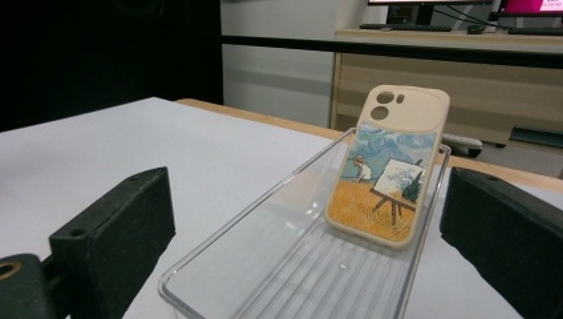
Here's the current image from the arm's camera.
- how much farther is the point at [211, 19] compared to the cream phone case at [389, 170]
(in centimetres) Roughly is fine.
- approx. 122 cm
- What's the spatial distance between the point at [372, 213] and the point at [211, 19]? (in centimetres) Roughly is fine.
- approx. 152 cm
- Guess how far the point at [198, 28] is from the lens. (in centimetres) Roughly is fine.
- approx. 153 cm
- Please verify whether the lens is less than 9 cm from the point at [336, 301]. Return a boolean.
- false
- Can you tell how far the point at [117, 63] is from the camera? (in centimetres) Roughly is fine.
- approx. 142 cm
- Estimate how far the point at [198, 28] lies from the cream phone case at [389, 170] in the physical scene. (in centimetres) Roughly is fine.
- approx. 154 cm
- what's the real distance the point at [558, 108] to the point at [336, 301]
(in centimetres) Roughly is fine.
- approx. 137 cm
